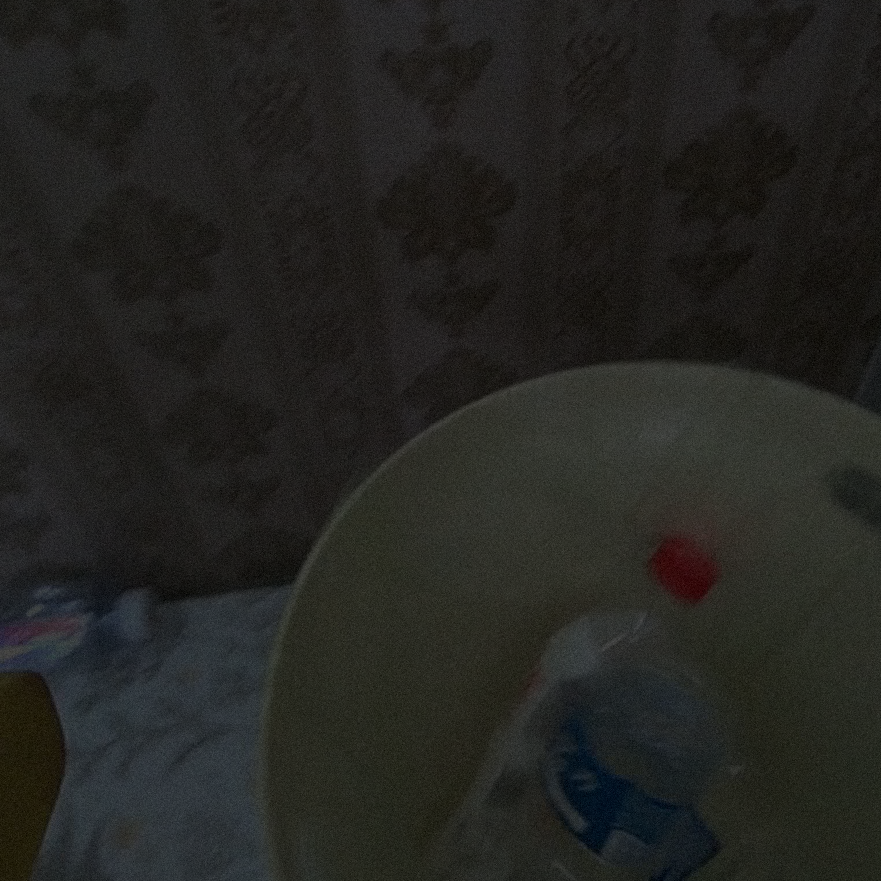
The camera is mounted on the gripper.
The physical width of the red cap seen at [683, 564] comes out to 3.3 cm.
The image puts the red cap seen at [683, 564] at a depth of 42.2 cm.
